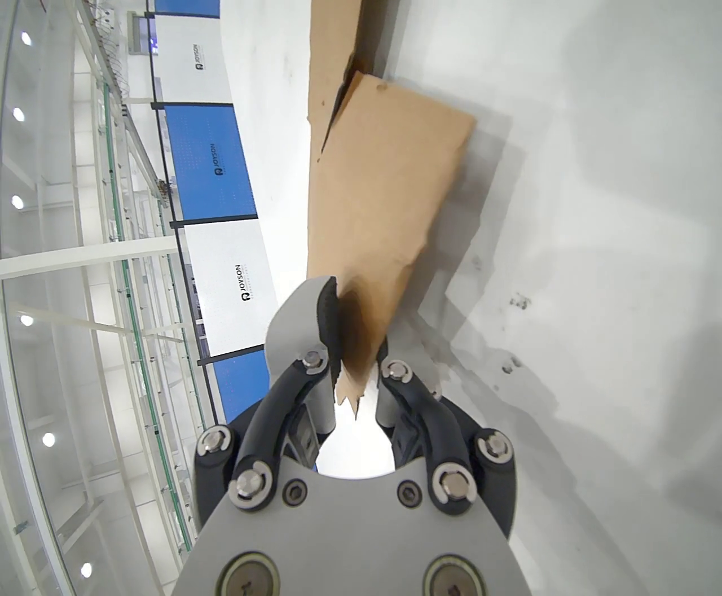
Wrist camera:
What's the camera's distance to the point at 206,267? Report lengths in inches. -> 101 inches
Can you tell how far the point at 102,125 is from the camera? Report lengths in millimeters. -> 4653 millimeters
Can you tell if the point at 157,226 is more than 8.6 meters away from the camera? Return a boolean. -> false
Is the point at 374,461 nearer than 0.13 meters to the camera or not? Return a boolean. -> false
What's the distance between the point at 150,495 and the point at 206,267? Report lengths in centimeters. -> 460 centimeters
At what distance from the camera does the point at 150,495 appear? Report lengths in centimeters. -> 440 centimeters
